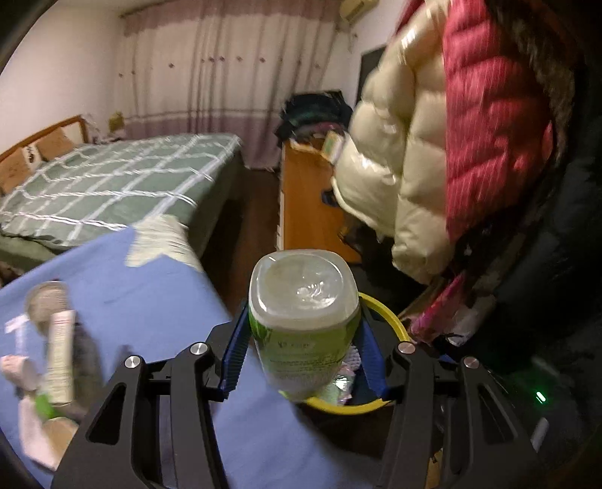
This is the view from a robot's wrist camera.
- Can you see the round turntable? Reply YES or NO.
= NO.
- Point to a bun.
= Not visible.
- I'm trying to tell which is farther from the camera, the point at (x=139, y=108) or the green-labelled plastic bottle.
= point at (x=139, y=108)
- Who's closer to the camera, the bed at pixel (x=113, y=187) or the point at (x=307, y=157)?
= bed at pixel (x=113, y=187)
